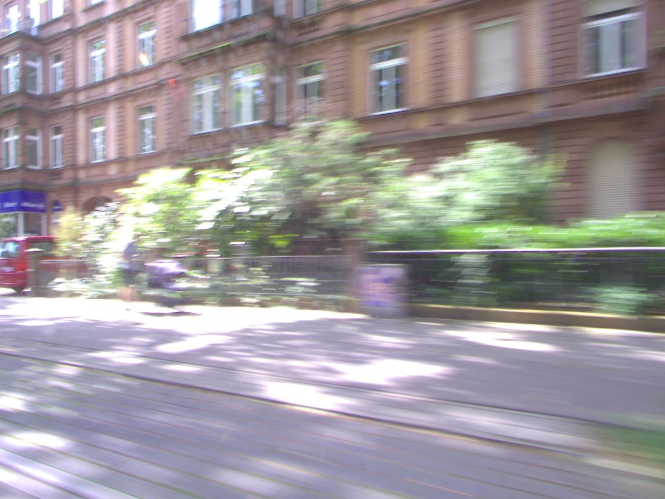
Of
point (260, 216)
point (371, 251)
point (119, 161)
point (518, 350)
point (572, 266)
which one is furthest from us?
point (119, 161)

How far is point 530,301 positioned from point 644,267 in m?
1.80

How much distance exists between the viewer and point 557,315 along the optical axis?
8660 mm

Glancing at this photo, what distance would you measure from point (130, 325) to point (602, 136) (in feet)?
41.0

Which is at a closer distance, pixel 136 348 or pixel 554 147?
pixel 136 348

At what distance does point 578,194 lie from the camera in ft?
45.6

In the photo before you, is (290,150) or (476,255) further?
(290,150)

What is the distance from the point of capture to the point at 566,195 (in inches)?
552

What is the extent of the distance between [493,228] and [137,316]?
7.69 meters

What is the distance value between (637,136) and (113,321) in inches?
525

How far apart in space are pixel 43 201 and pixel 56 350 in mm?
21511

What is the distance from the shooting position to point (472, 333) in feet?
26.8

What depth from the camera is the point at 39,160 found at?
27.1 metres

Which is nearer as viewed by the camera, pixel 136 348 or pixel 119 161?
pixel 136 348

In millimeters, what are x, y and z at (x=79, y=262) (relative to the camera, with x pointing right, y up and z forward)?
(-7845, -391, 14998)

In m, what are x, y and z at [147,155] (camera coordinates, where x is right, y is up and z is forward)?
(-8.35, 4.03, 22.01)

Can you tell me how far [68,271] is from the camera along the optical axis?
1532 cm

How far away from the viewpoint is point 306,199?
1186cm

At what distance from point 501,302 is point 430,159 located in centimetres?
766

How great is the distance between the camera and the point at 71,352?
6972 millimetres

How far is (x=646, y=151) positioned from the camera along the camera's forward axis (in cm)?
1318

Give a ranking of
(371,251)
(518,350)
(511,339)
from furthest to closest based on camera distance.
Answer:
(371,251) > (511,339) > (518,350)

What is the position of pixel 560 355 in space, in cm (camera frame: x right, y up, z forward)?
(299, -134, 681)
